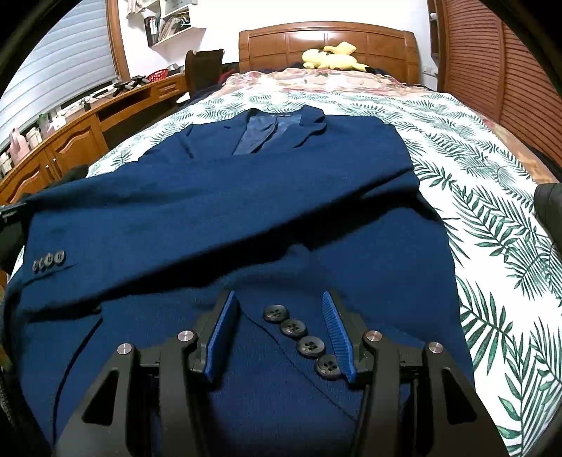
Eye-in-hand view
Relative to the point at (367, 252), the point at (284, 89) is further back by 0.702 m.
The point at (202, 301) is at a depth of 0.130 m.
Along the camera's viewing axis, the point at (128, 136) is 1.075 m out.
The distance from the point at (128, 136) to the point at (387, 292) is 1.594 m.
